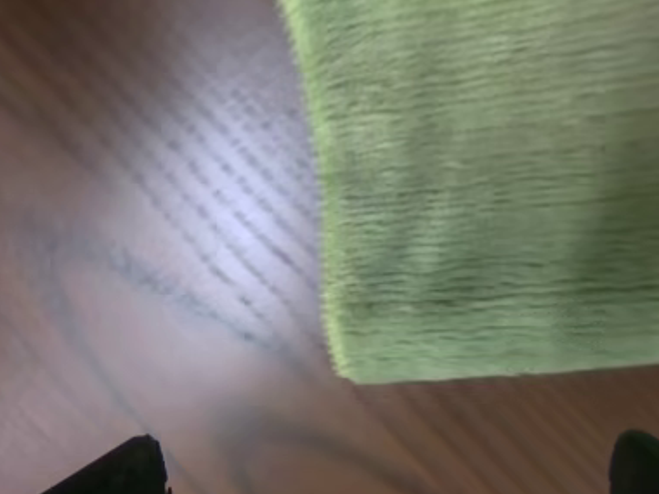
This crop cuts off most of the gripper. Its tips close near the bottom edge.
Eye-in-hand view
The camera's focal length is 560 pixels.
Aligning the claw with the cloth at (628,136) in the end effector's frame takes 6.2 centimetres right and 4.4 centimetres up.
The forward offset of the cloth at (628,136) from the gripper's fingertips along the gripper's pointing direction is 6.9 centimetres.
